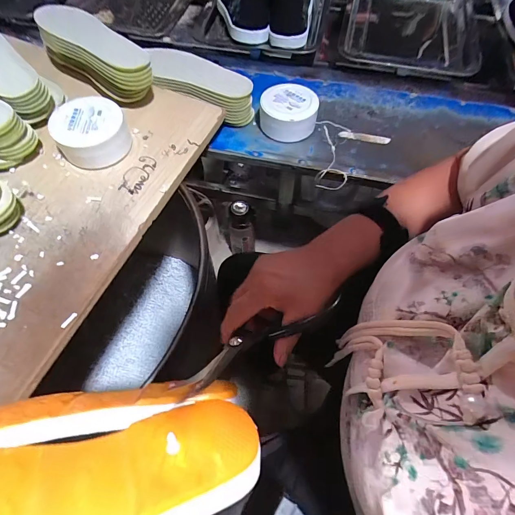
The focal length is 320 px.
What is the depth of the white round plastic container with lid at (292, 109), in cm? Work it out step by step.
Edges: (259, 113), (317, 113)
True span ~ 10.8 cm
Span in the image = 317 - 259 = 58 px
Distance = focal length * true span / span in the image = 320 * 10.8 / 58 = 59.6 cm
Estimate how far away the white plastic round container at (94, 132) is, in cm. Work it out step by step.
Edges: (49, 132), (130, 133)
True span ~ 12.6 cm
Span in the image = sqrt((130 - 49)**2 + (133 - 132)**2) = 81 px
Distance = focal length * true span / span in the image = 320 * 12.6 / 81 = 49.8 cm
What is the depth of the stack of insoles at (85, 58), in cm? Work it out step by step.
Edges: (33, 13), (151, 88)
True span ~ 23.6 cm
Span in the image = sqrt((151 - 33)**2 + (88 - 13)**2) = 140 px
Distance = focal length * true span / span in the image = 320 * 23.6 / 140 = 53.9 cm
